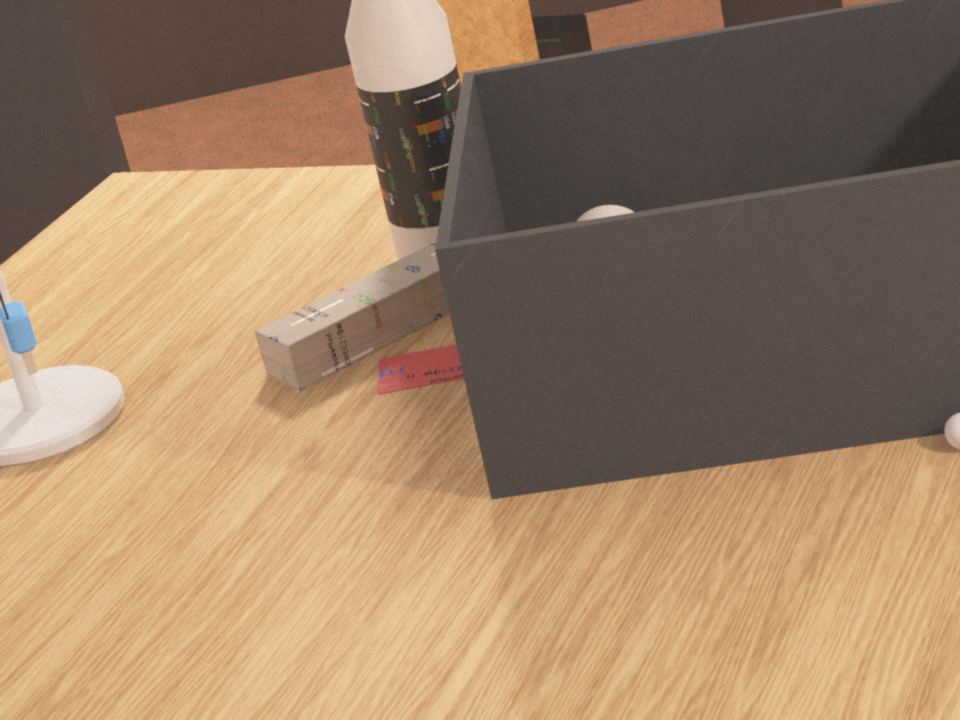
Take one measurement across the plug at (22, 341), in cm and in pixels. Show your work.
True size ≈ 4.7 cm
Edge pixels: (9, 303), (33, 373)
Size in pixels = √((33 − 9)² + (373 − 303)²) = 74 px
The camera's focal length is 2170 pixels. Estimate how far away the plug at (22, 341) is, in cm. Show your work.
Depth = focal length × true size ÷ size in pixels = 2170 × 4.7 ÷ 74 = 137.8 cm
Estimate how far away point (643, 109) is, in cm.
151.5
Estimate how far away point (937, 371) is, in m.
1.27
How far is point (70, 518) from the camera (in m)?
1.41
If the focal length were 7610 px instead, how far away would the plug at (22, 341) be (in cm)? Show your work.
Depth = focal length × true size ÷ size in pixels = 7610 × 4.7 ÷ 74 = 483.3 cm
